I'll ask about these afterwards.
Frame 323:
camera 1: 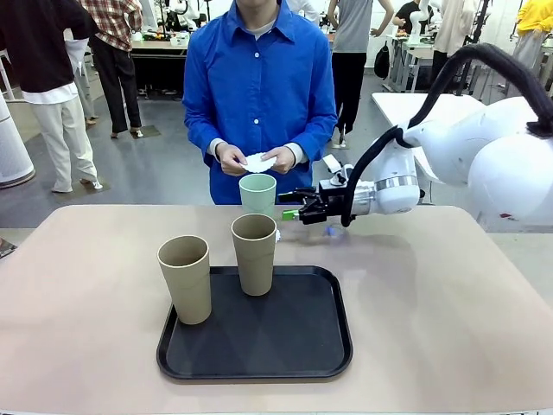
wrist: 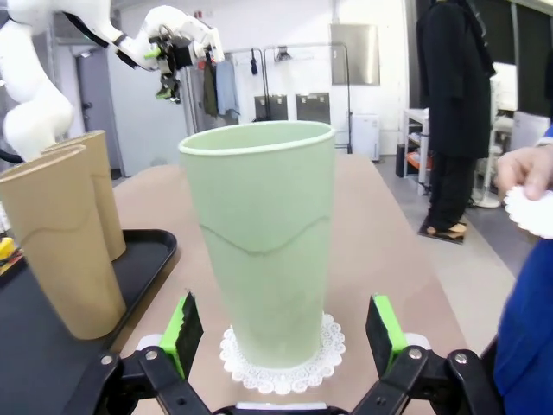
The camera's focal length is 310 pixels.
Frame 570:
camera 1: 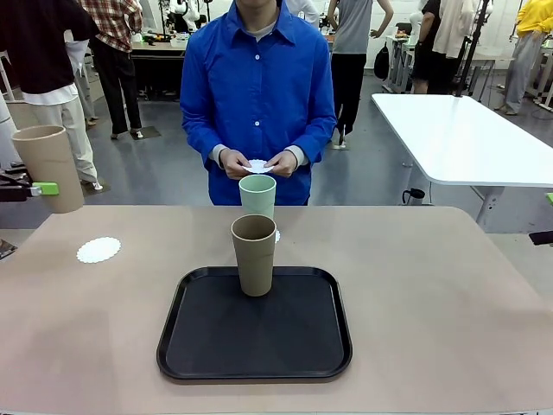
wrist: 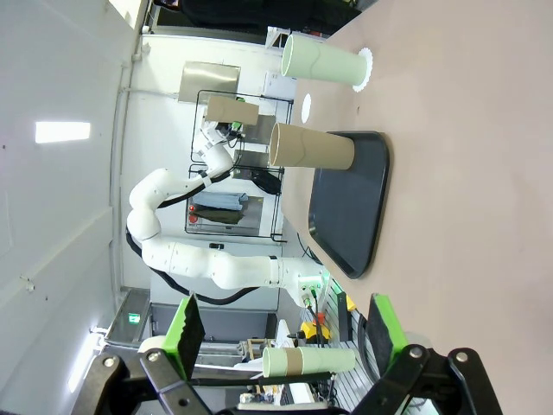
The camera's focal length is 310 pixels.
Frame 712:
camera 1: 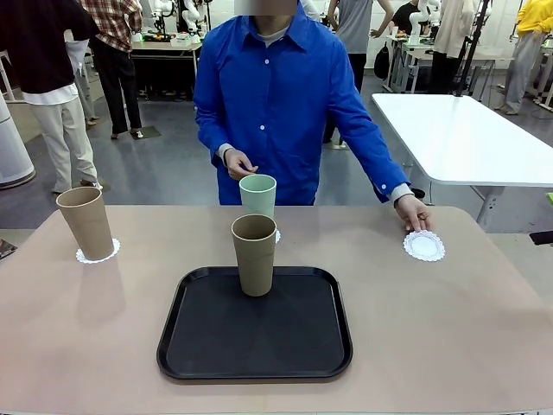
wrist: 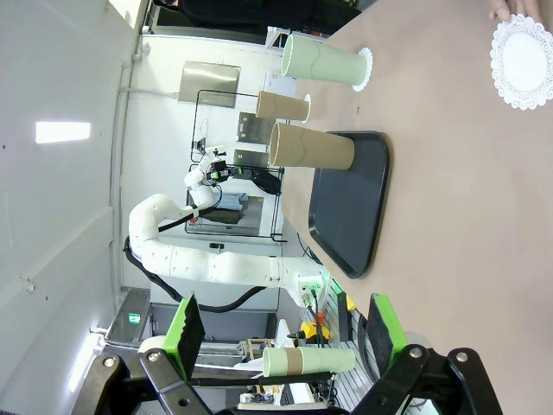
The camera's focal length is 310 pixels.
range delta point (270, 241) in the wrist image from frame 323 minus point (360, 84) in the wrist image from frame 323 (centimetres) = -337.1
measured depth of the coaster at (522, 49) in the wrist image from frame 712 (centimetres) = 21.1
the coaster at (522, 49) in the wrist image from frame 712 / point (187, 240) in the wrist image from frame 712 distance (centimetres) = 442.2
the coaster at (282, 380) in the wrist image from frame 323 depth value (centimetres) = 19.5
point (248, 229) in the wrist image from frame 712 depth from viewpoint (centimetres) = 446.3
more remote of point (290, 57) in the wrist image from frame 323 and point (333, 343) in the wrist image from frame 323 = point (290, 57) in the wrist image from frame 323
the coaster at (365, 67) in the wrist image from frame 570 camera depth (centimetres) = 55.8
